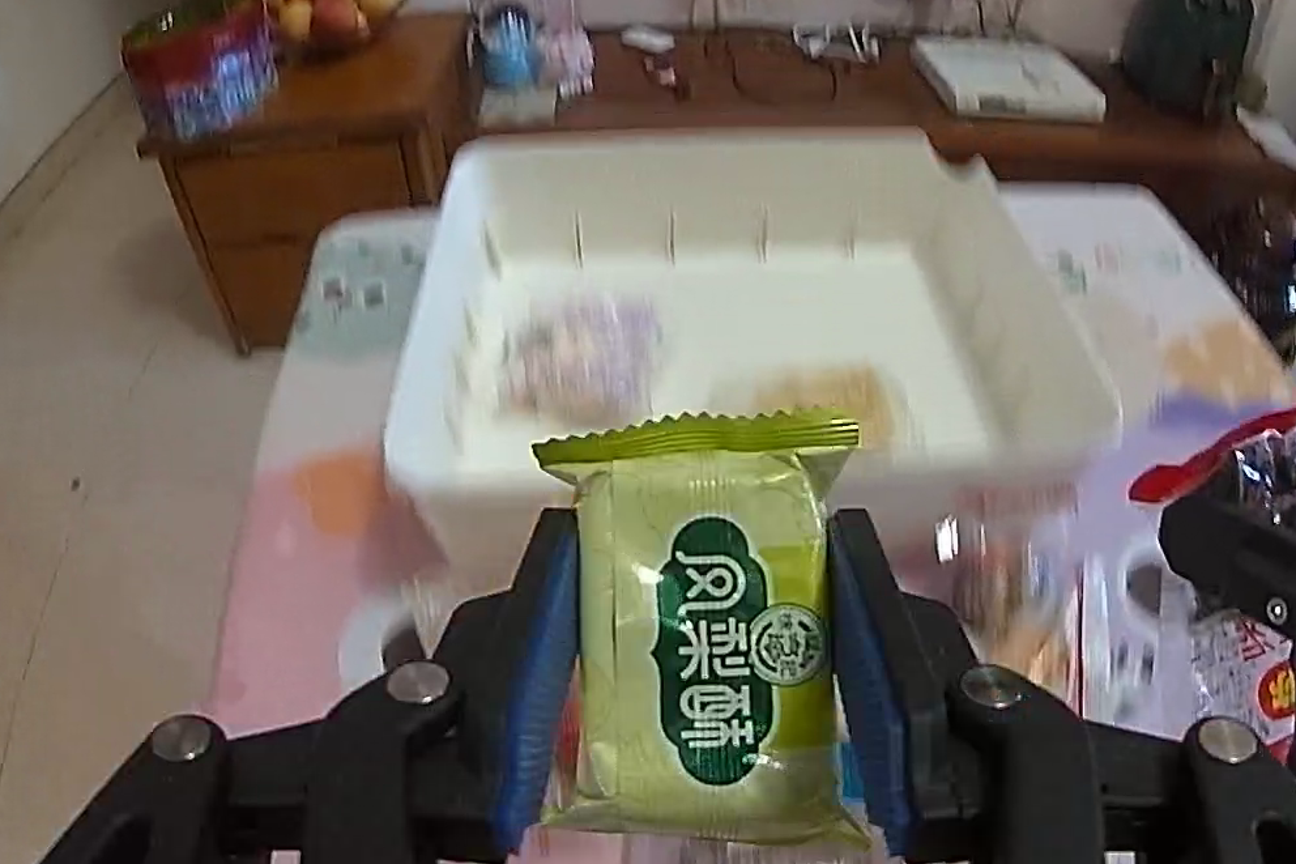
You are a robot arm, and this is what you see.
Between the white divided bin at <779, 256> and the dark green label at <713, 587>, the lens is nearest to the dark green label.
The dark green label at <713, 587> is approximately 0.013 meters in width.
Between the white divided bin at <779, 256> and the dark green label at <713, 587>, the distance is 0.432 meters.
